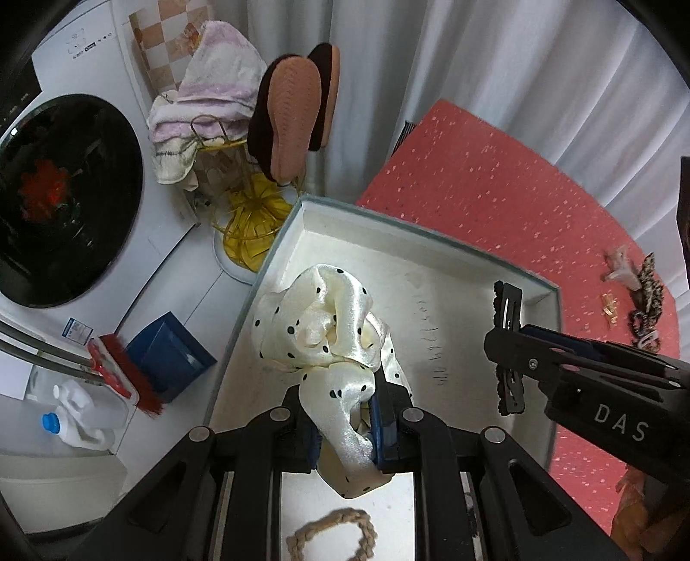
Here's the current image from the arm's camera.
camera range to the cream scrunchie at x=327, y=337: 0.090 m
distance from camera to the red table at x=495, y=194: 0.249 m
range to the surface at x=517, y=124: 0.396 m
